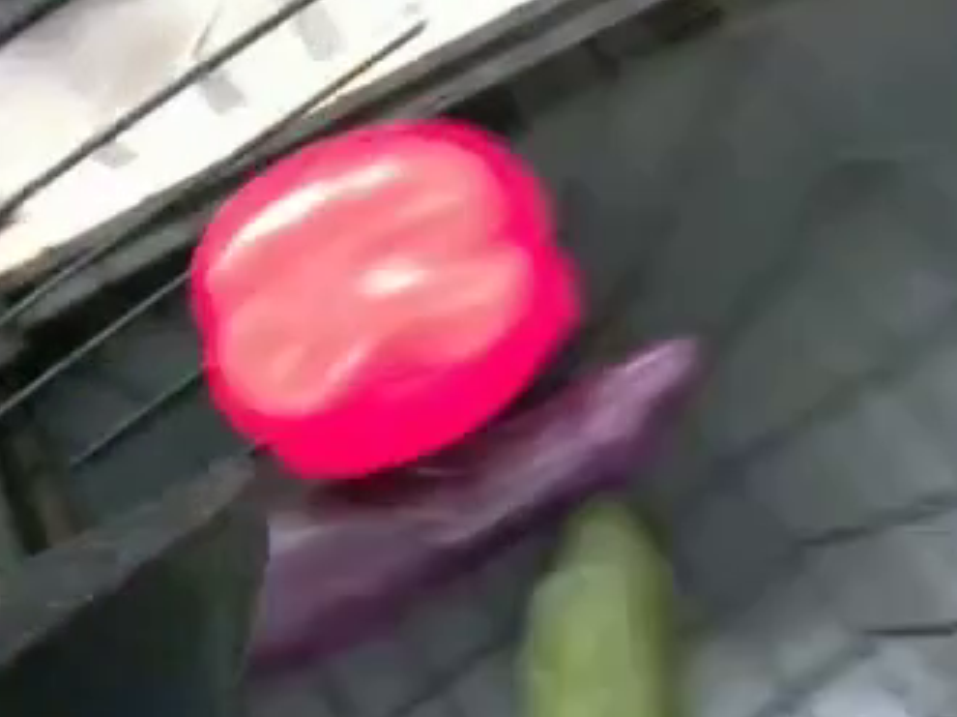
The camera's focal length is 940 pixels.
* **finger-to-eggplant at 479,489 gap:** 12.5 centimetres
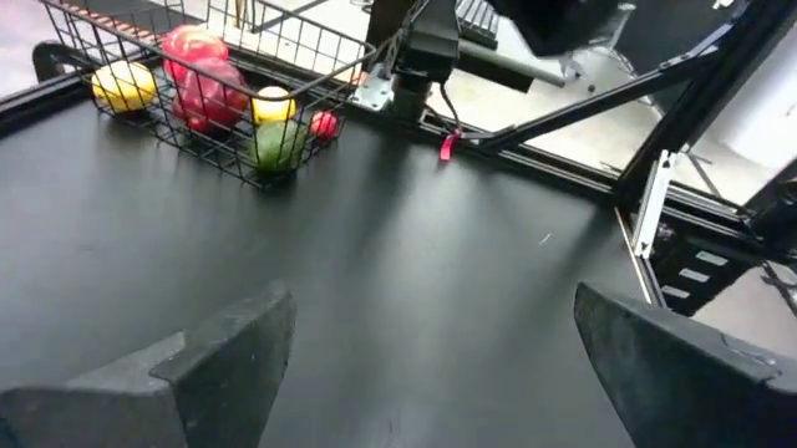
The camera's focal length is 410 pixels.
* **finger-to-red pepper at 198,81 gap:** 41.7 centimetres
